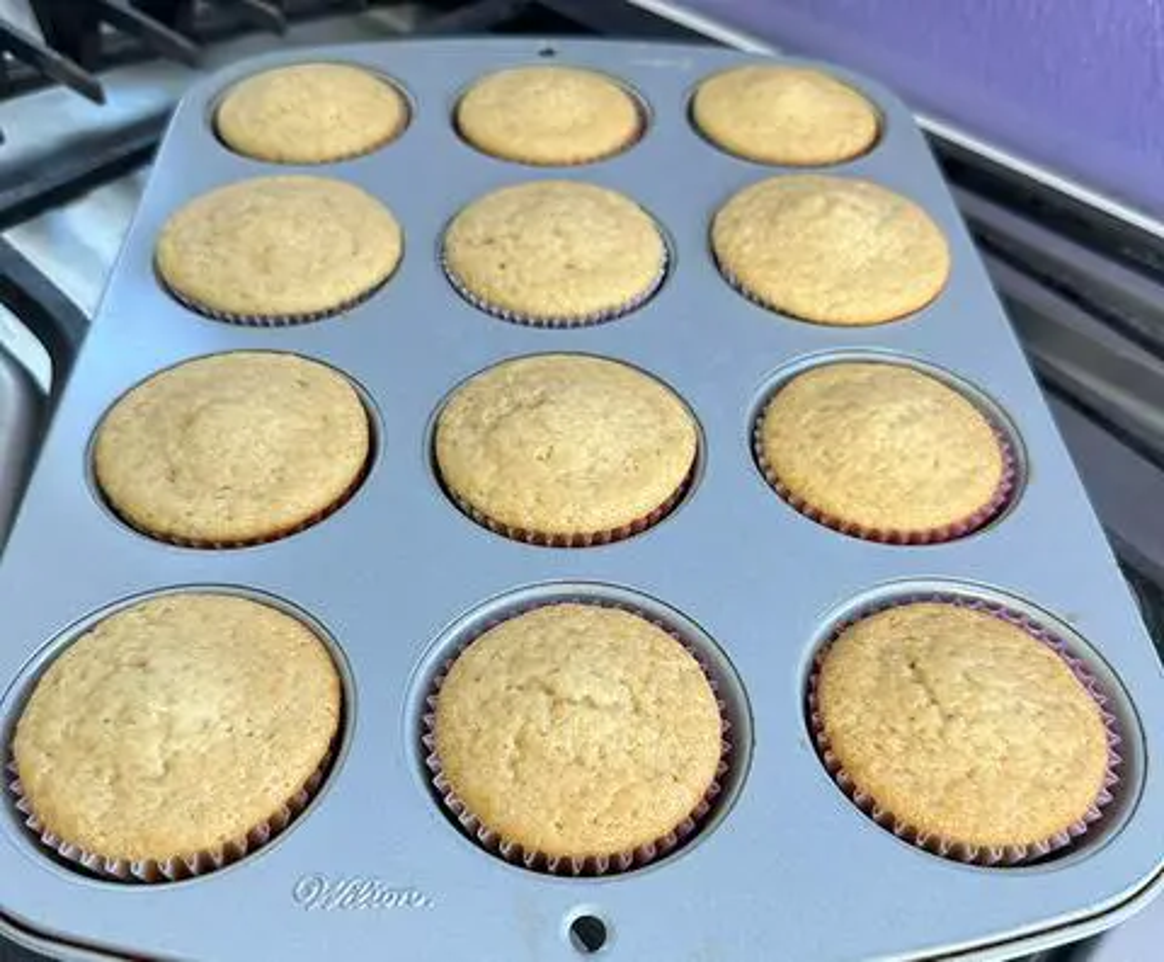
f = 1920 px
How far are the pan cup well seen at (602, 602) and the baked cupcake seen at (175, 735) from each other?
9.5 cm
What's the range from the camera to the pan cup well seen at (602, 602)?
41.5 cm
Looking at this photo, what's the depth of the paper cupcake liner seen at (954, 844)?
37.9 cm
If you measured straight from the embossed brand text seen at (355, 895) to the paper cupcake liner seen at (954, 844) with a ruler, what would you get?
11.8 cm
